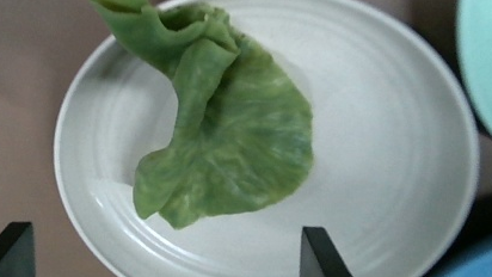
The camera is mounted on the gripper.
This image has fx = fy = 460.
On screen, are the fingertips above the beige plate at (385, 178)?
no
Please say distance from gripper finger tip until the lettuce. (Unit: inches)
approximately 2.8 inches
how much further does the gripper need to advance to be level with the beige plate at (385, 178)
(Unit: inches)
approximately 2.7 inches
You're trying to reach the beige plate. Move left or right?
right
